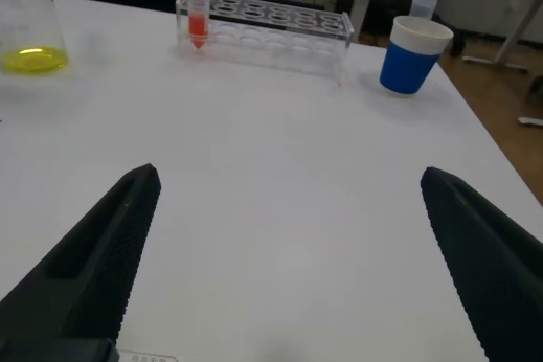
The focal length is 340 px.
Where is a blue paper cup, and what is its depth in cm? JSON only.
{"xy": [420, 37], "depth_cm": 43.0}
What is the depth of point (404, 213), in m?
0.32
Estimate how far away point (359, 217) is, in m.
0.31
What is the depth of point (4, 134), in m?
0.33
